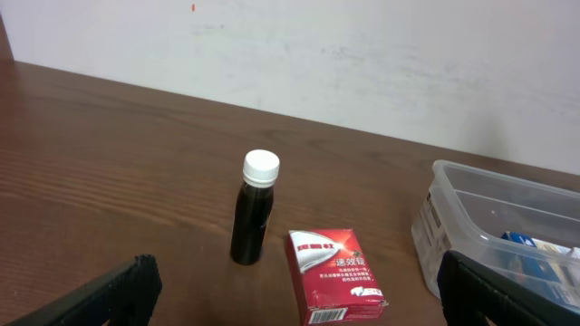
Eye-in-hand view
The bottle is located 0.158 m from the end effector's fingertips.
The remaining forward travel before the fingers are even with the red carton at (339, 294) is 0.100 m.
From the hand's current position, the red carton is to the right.
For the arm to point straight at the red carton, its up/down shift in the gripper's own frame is 0.133 m down.
